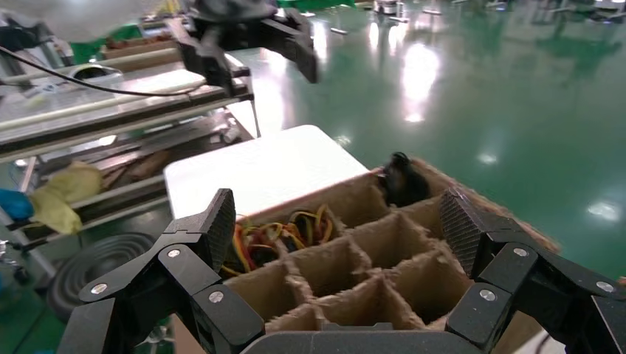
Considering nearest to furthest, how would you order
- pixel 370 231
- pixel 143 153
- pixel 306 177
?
pixel 370 231 → pixel 306 177 → pixel 143 153

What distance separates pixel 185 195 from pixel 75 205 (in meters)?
0.73

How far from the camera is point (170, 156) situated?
1706 millimetres

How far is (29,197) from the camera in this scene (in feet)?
4.28

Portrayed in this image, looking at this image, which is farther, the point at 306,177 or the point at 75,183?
the point at 75,183

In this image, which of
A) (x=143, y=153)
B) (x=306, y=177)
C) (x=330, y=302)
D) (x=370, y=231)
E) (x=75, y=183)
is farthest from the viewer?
(x=143, y=153)

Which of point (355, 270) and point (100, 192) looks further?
point (100, 192)

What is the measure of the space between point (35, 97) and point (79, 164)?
12.65 inches

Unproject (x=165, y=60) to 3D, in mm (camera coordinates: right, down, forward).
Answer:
(-808, -652, 1730)

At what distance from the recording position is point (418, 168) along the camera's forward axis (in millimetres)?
547

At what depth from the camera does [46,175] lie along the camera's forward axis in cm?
158.8

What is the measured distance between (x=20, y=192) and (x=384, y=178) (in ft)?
4.84

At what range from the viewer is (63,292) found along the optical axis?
3.181ft

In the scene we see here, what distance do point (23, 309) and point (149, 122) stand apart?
3.807 ft

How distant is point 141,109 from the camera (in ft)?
4.15

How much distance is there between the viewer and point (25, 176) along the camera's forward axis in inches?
57.98

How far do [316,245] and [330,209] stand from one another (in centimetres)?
6.8

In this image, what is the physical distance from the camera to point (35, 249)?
4.839 ft

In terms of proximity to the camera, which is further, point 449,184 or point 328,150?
point 328,150

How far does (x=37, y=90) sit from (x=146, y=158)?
1.744 ft

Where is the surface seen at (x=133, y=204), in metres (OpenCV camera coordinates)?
(-0.812, 0.108, 1.429)

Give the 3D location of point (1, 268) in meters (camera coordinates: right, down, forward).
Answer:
(-1.696, 0.478, 1.727)

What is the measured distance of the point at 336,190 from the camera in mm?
520
